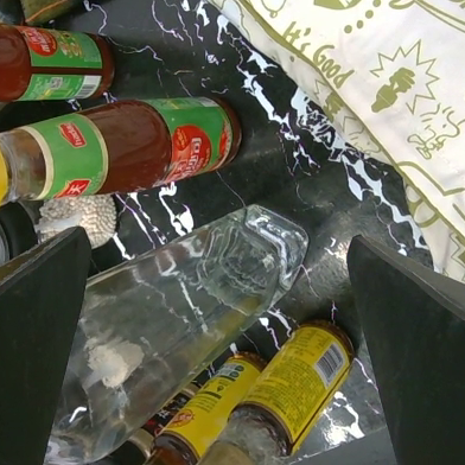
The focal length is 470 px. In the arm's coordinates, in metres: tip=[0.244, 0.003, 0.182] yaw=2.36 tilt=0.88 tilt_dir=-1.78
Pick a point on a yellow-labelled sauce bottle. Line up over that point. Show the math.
Yellow-labelled sauce bottle: pixel (271, 422)
Going straight down, the gripper lands at: (366, 178)
Error right in the picture ≈ -0.013 m
Error up in the picture ≈ -0.112 m
Picture right, in the arm's axes = (cos(yaw), sin(yaw)) = (cos(2.36), sin(2.36)) = (-0.710, 0.704)
Picture up, in the arm's axes = (-sin(yaw), cos(yaw)) = (-0.704, -0.710)
Move = error right · picture right + error up · picture up = -0.013 · (-0.710, 0.704) + (-0.112) · (-0.704, -0.710) = (0.088, 0.070) m
Target = tip + move = (0.244, 0.003) + (0.088, 0.070) = (0.332, 0.073) m
Length of the move = √(0.088² + 0.070²) = 0.112 m
Lined up to begin with (within 0.02 m)? 0.112 ≥ 0.02, so no
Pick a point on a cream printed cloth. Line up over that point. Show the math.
Cream printed cloth: pixel (432, 17)
Going straight down, the gripper lands at: (366, 178)
Error right in the picture ≈ 0.041 m
Error up in the picture ≈ 0.084 m
Picture right, in the arm's axes = (cos(yaw), sin(yaw)) = (cos(2.36), sin(2.36)) = (-0.710, 0.704)
Picture up, in the arm's axes = (-sin(yaw), cos(yaw)) = (-0.704, -0.710)
Move = error right · picture right + error up · picture up = 0.041 · (-0.710, 0.704) + 0.084 · (-0.704, -0.710) = (-0.088, -0.031) m
Target = tip + move = (0.244, 0.003) + (-0.088, -0.031) = (0.156, -0.028) m
Length of the move = √((-0.088)² + (-0.031)²) = 0.093 m
Lined up to begin with (within 0.02 m)? 0.093 ≥ 0.02, so no
